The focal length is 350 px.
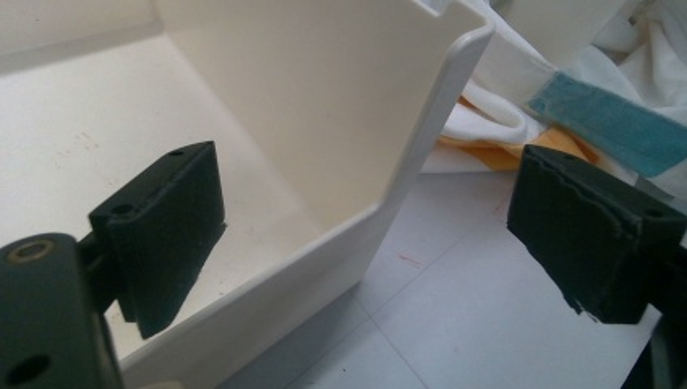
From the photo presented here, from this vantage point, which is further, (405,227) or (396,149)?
(405,227)

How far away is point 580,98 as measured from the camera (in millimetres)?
191

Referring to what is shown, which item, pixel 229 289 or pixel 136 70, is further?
pixel 136 70

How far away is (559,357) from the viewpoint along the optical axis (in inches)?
7.36

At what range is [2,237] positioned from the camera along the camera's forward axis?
0.18 m

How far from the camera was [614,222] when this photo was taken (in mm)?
66

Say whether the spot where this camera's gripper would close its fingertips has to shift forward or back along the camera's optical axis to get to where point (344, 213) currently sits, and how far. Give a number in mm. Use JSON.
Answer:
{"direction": "forward", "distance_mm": 65}

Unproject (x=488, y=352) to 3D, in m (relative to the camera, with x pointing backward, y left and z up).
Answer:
(-0.183, -0.076, -0.082)

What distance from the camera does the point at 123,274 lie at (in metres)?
0.07

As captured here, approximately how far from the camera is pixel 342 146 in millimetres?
146

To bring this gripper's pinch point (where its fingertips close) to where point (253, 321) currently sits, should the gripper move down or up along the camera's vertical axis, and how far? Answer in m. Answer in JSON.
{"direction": "down", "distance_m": 0.048}

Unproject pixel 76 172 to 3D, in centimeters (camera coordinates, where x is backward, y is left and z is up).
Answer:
(-20.6, 15.8, 1.3)

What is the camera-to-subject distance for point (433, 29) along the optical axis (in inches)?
3.42

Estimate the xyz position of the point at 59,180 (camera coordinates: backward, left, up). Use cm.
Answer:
(-20.1, 16.4, 0.8)

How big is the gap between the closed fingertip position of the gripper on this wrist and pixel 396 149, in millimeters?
20

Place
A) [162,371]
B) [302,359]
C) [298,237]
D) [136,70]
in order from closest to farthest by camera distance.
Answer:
[162,371], [302,359], [298,237], [136,70]

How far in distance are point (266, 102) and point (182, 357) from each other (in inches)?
5.25

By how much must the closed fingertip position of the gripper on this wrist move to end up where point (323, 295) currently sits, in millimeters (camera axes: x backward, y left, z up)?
(-52, 14, -50)

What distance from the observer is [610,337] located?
197 millimetres

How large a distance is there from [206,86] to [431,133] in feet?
0.70

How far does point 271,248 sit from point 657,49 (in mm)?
391

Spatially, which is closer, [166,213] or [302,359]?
[166,213]

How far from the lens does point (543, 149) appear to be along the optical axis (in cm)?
8.9

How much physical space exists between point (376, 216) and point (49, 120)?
231 millimetres

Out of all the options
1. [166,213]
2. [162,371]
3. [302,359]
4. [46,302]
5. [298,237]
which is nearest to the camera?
[46,302]

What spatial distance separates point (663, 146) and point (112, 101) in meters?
0.34

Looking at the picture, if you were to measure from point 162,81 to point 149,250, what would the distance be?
231mm
